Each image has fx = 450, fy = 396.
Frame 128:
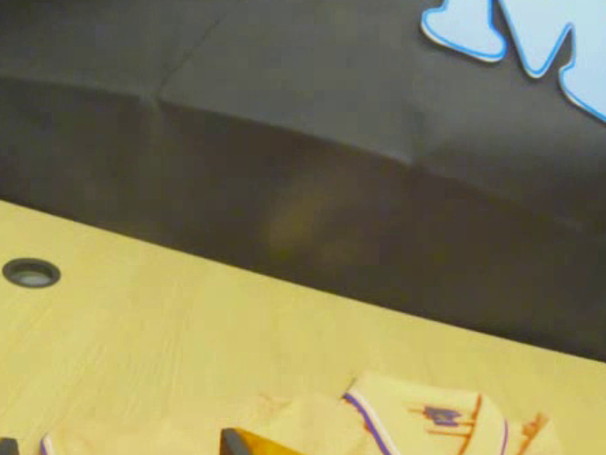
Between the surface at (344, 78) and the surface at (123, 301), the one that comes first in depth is the surface at (123, 301).
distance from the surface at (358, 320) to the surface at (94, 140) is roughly 40.7 cm
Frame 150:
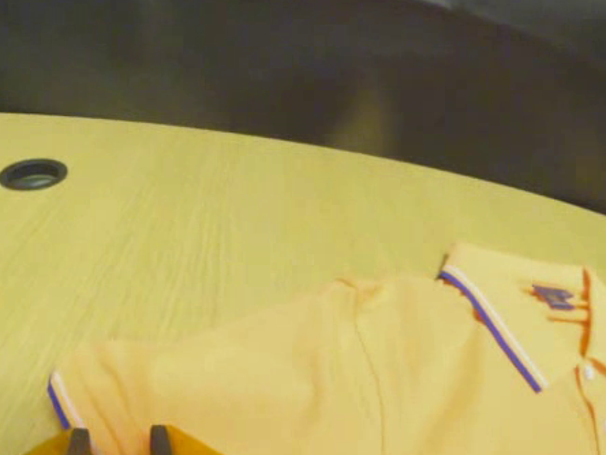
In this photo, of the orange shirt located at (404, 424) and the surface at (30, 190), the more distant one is the surface at (30, 190).
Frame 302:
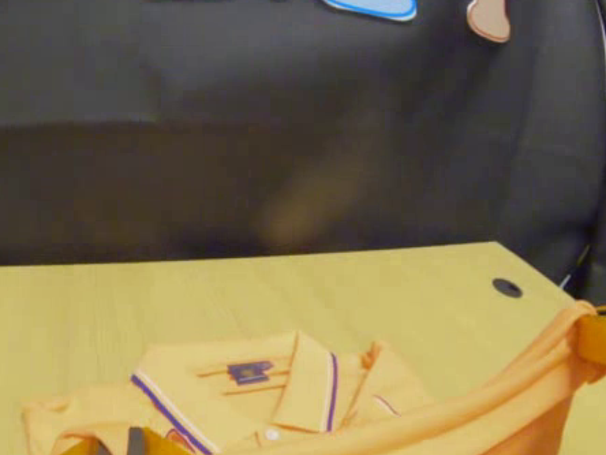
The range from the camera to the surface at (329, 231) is 62.8 cm.
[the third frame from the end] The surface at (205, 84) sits 49.4 cm from the camera.
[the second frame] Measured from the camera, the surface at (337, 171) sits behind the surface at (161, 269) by 17.5 cm.
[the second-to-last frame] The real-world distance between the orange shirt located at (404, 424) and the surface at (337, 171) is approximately 28.1 cm.
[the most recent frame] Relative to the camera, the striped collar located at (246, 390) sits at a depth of 32.3 cm.
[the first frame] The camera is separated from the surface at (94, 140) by 49.0 cm.
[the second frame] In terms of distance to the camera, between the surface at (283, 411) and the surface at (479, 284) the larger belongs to the surface at (479, 284).
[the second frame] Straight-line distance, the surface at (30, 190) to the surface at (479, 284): 33.6 cm.
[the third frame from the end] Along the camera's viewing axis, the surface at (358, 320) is 50.6 cm out.
